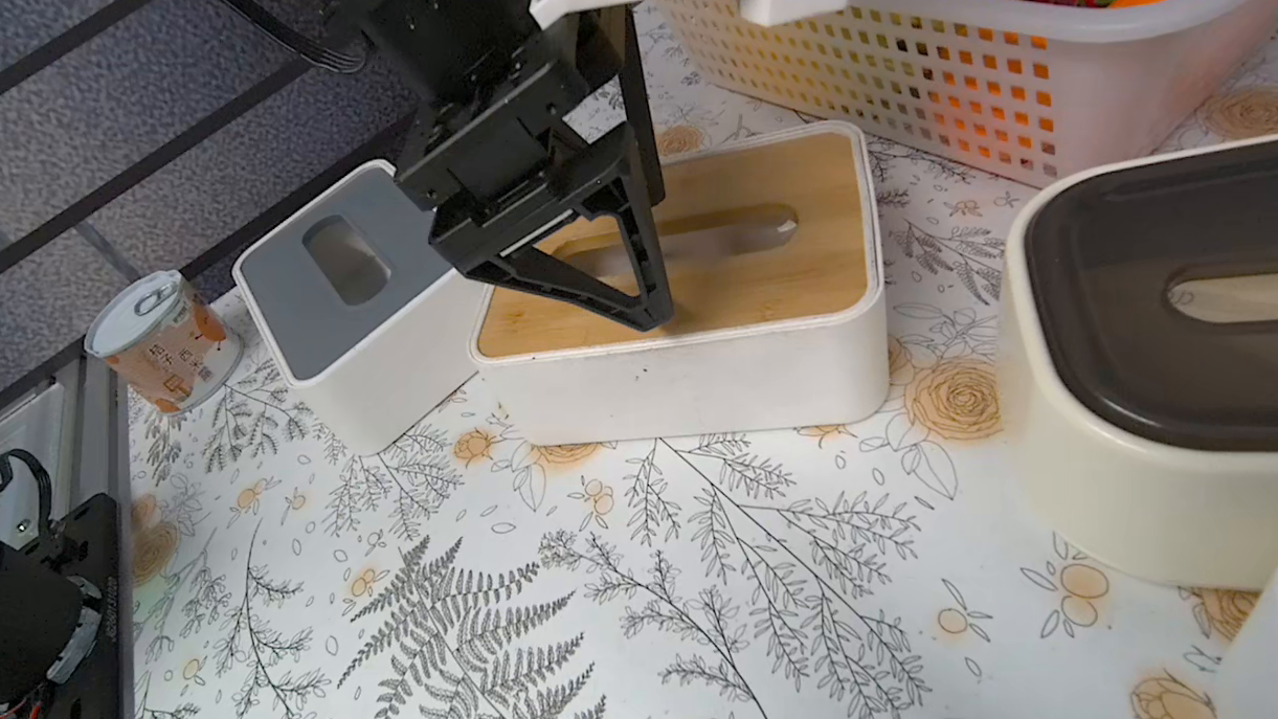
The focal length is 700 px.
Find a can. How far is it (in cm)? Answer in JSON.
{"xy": [160, 337], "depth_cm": 47.2}
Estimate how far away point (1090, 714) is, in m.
0.21
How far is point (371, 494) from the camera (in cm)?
37.9
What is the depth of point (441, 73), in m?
0.22
